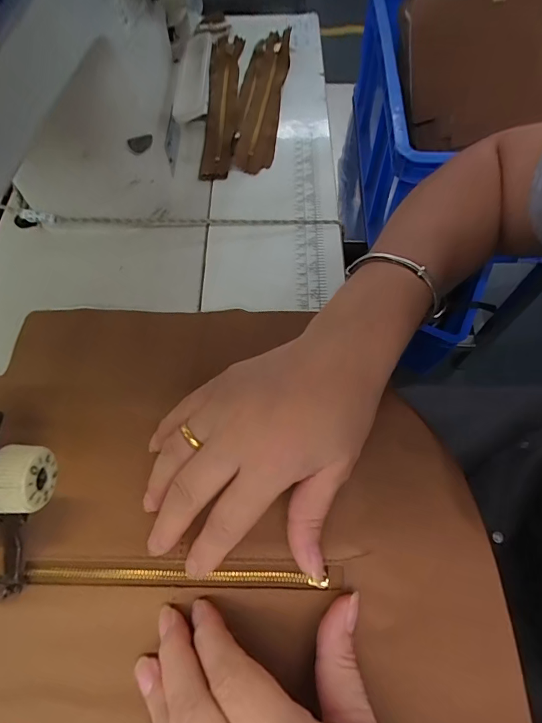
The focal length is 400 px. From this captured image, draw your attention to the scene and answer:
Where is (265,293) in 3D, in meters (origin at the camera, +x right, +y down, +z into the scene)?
(-0.004, -0.051, 0.300)

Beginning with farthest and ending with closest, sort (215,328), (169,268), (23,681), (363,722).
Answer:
(169,268) → (215,328) → (23,681) → (363,722)

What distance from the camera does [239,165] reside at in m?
0.368

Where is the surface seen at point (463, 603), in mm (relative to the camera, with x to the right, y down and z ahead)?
(102, 128, 213)

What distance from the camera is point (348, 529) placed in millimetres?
224

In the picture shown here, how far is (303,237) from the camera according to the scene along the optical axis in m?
0.333

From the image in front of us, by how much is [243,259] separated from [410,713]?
0.954 ft

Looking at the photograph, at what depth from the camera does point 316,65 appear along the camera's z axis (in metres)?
0.439

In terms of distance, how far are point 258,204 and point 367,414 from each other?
0.226 meters

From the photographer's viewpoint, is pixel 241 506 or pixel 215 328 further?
pixel 215 328

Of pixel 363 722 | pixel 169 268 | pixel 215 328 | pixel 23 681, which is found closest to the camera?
pixel 363 722

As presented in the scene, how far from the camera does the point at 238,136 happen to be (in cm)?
37.6

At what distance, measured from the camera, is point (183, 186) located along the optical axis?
14.04 inches

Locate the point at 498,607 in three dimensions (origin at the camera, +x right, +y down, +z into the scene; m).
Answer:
(0.120, 0.130, 0.212)

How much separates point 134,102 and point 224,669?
334mm

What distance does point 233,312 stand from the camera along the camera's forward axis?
11.60 inches

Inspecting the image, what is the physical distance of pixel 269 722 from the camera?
0.154 m

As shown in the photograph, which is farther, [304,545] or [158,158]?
[158,158]

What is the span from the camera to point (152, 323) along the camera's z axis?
0.292 metres

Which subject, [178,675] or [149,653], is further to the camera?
[149,653]

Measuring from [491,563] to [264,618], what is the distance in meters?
0.128

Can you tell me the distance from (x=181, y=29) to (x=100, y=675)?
46.8cm

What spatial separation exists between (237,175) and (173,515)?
0.972 feet
